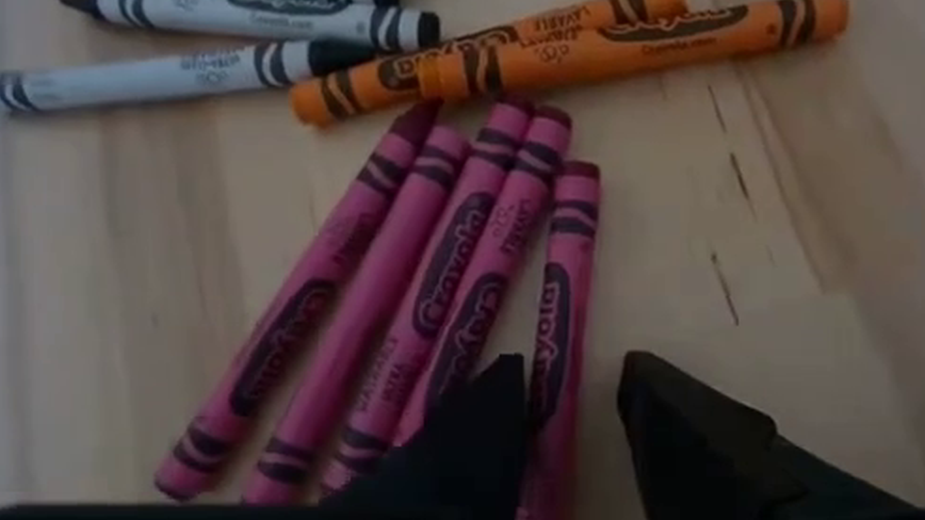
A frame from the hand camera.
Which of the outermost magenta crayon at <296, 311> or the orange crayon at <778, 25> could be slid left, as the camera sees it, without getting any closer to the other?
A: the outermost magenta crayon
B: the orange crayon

A

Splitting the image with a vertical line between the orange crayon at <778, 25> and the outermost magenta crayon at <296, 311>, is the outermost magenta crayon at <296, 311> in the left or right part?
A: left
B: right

A

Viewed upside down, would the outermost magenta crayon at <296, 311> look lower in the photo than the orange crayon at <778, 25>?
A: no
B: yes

A

